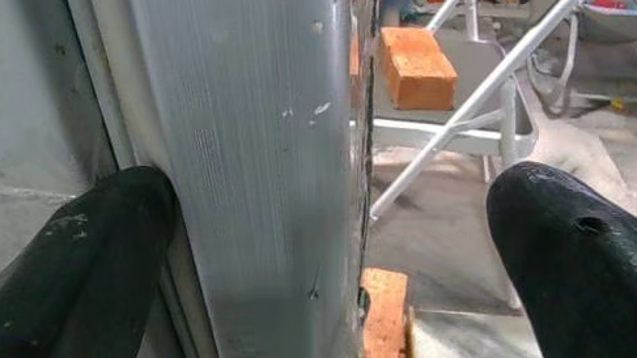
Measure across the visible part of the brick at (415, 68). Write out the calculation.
Actual size ≈ 12.0 cm
Endpoints: (382, 68), (453, 68)
Apparent size = 453 - 382 = 71 px
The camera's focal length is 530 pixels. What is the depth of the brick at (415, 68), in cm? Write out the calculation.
Depth = focal length * actual size / apparent size = 530 * 12.0 / 71 = 89.6 cm
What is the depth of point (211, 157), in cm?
9.0
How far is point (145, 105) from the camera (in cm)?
8.7
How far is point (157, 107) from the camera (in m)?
0.086
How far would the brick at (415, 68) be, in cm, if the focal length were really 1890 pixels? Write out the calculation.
Depth = focal length * actual size / apparent size = 1890 * 12.0 / 71 = 319.4 cm
